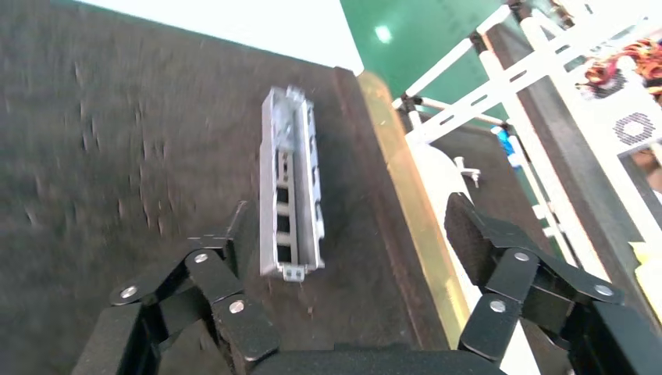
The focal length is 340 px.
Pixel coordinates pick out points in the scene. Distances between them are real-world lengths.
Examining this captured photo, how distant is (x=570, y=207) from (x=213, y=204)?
77.2cm

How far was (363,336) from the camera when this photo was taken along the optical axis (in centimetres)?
22.9

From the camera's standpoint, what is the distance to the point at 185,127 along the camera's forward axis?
218 mm

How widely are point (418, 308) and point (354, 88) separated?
0.676 ft

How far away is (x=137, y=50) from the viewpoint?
221 millimetres

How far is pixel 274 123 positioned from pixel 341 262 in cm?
11.0

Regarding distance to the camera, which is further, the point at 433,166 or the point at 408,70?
the point at 408,70

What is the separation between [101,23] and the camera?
8.46 inches

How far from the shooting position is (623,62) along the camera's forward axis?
86.8cm

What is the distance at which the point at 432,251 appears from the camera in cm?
29.8

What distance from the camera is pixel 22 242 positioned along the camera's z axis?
153mm

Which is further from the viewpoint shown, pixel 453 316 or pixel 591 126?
pixel 591 126

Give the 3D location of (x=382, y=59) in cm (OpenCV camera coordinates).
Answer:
(19.8, -51.1, 131.3)

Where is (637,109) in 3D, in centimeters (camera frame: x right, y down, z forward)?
(75.7, -20.3, 83.5)

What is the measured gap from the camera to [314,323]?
0.701ft

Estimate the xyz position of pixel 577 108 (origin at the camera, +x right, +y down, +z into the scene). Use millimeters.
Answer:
(538, -183, 738)

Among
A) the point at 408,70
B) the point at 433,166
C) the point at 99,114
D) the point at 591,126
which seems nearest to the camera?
the point at 99,114

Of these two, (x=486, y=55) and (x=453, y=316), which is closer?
(x=453, y=316)

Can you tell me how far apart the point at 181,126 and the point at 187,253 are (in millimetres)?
132

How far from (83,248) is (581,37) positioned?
465 mm

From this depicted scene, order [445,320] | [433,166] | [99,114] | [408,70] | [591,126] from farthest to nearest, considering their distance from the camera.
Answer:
1. [408,70]
2. [591,126]
3. [433,166]
4. [445,320]
5. [99,114]

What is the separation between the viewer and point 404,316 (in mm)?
255

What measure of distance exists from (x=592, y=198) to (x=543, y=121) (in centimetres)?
19.9
